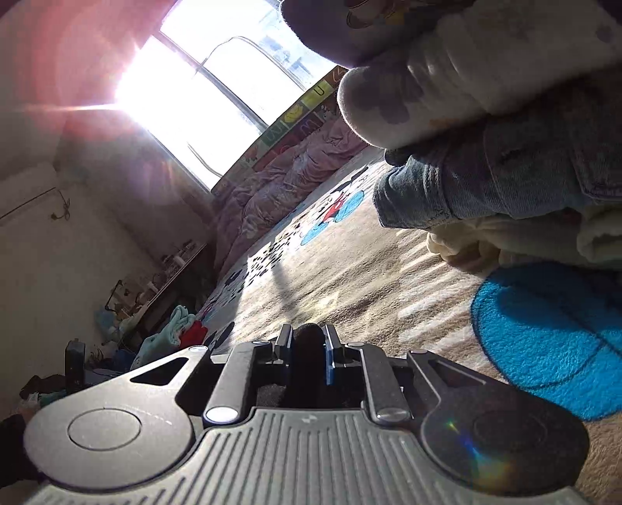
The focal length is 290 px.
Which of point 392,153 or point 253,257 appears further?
point 253,257

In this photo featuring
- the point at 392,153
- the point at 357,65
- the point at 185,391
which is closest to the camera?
the point at 185,391

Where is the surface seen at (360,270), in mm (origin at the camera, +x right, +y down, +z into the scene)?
(61, 10, 331)

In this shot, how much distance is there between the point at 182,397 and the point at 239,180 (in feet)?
6.15

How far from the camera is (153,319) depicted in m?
1.65

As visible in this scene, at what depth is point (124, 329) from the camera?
1403 millimetres

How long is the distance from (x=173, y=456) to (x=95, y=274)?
8.016 ft

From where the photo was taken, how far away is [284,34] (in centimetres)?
133.0

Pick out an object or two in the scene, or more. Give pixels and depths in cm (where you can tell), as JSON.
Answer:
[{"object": "blanket", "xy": [369, 280], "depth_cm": 29.8}, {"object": "black garment", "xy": [305, 361]}, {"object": "window", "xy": [202, 97]}]

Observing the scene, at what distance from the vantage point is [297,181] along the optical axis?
137.7 cm

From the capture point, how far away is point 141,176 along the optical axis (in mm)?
1981

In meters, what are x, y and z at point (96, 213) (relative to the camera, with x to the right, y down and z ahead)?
(-1.912, -0.436, 2.092)

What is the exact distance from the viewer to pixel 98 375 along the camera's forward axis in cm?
37.7

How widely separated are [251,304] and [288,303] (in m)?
0.16

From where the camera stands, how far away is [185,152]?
183.1 centimetres

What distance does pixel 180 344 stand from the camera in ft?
1.98

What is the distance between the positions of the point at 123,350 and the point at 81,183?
1808mm

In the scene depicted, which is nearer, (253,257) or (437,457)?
(437,457)
